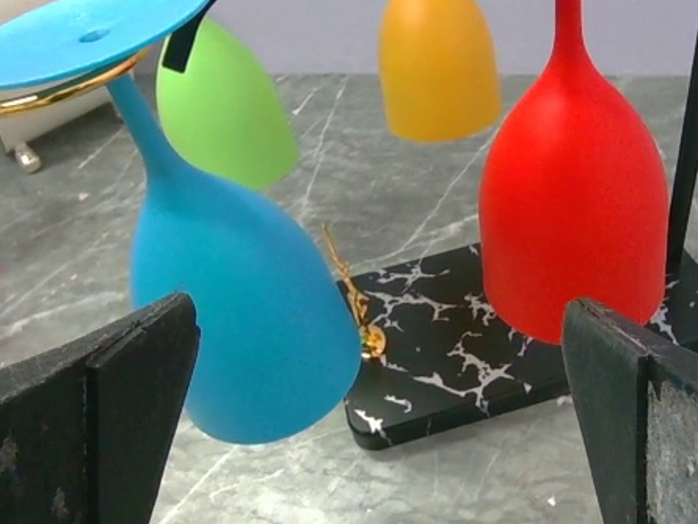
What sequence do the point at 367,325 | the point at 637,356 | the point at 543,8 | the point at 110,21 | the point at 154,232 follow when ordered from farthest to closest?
the point at 543,8 → the point at 367,325 → the point at 154,232 → the point at 110,21 → the point at 637,356

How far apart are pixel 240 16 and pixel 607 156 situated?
2.195 ft

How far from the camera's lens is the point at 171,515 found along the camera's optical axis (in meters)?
0.39

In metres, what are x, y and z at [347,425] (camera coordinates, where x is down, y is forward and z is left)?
(0.107, 0.410, 0.000)

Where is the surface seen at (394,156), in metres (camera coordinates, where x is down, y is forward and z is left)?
(-0.108, 0.624, -0.047)

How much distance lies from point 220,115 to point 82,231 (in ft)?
1.04

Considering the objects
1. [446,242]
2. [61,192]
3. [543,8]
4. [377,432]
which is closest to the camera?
[377,432]

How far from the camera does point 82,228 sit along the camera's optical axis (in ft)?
2.11

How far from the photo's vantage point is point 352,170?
2.034 ft

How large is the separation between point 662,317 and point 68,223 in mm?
562

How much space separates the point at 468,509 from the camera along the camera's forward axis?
35.3 cm

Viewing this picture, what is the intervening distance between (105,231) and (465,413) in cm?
41.6

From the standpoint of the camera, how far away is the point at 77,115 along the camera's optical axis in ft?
2.51

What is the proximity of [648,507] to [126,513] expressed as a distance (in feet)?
0.30

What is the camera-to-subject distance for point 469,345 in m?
0.41

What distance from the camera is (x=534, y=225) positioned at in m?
0.23

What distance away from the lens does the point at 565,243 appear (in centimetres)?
23.2

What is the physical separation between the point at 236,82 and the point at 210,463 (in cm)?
24.4

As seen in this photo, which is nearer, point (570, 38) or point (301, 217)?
point (570, 38)

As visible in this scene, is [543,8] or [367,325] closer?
[367,325]

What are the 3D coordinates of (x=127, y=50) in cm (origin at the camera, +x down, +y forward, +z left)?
(-5.3, 15.7, 5.5)

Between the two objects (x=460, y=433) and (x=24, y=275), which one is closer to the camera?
(x=460, y=433)

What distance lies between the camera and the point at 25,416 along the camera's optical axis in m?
0.09
